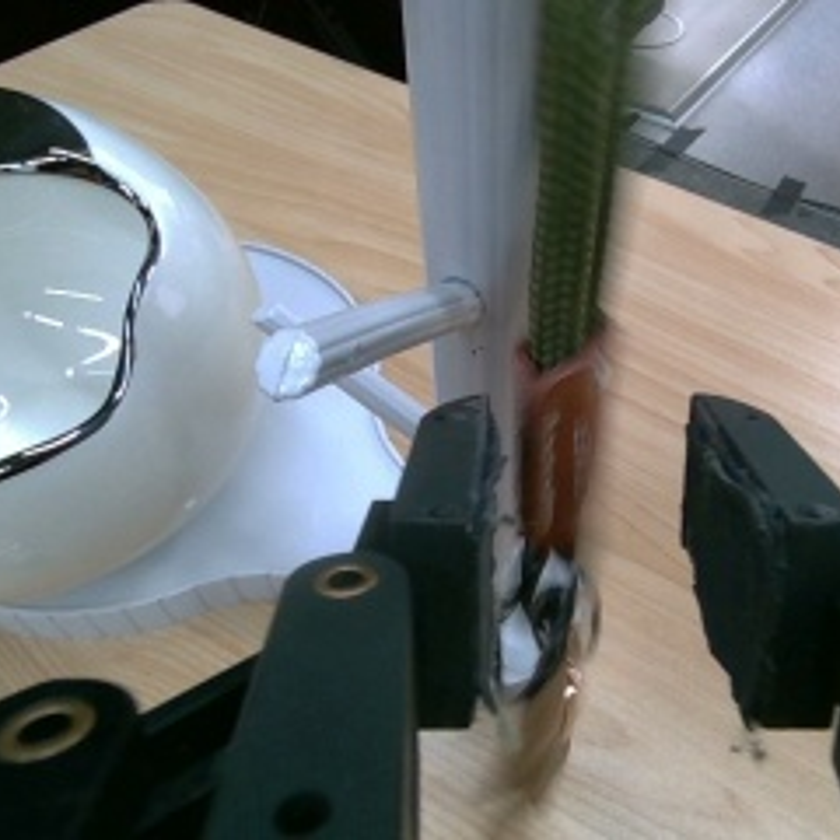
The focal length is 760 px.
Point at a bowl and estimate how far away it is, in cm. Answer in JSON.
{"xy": [22, 292], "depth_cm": 23.2}
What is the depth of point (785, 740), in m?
0.21
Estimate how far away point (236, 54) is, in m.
0.44
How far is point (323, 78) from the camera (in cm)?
42.5
